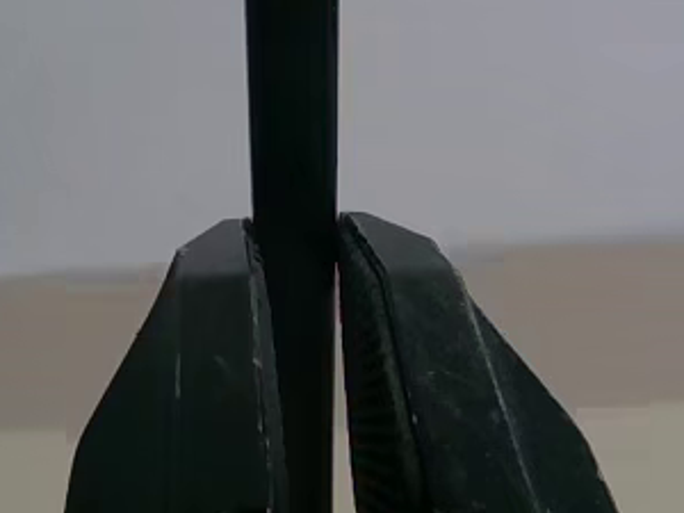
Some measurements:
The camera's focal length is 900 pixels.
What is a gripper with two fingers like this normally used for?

It is normally used for grasping and holding objects.

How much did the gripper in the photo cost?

I can't tell the gripper's price from a photo.

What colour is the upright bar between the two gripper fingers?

The upright bar looks black.

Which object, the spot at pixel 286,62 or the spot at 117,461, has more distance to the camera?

spot at pixel 286,62

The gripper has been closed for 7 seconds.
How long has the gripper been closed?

It has been closed for 7 seconds.

